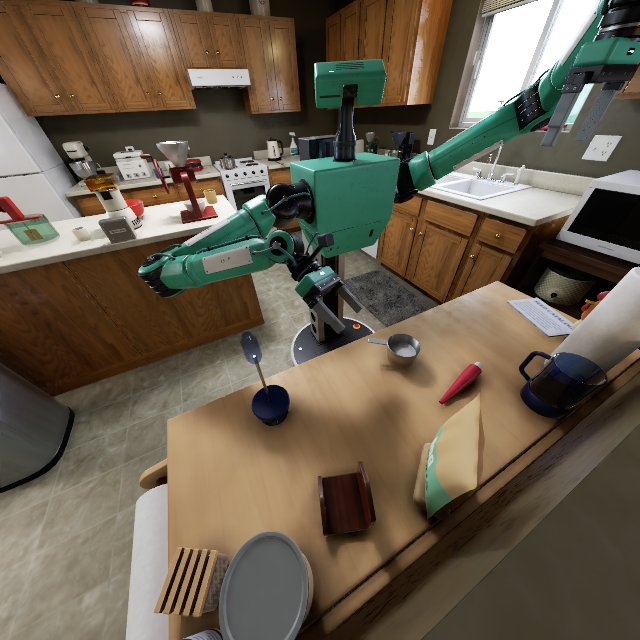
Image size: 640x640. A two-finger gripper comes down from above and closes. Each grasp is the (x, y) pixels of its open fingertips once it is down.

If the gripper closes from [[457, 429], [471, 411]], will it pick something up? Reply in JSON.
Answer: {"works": false, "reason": "too_narrow"}

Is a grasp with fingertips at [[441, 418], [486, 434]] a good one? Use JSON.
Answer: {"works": true}

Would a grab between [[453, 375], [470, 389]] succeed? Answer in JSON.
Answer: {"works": true}

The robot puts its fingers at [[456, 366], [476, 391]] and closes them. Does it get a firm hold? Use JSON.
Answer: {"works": true}

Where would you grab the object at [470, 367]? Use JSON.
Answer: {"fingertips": [[451, 377], [469, 391]]}

